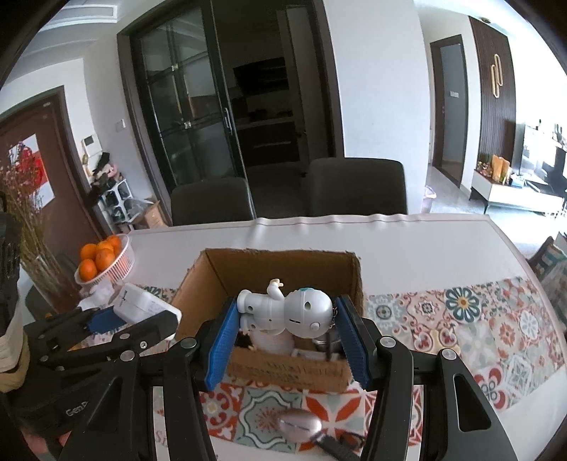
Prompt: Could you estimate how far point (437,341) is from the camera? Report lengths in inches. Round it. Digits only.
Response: 11

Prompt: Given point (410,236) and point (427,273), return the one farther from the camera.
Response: point (410,236)

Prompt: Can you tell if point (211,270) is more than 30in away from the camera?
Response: No.

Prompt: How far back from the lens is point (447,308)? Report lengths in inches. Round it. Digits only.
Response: 13

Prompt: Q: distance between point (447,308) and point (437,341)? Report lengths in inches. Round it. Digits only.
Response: 3

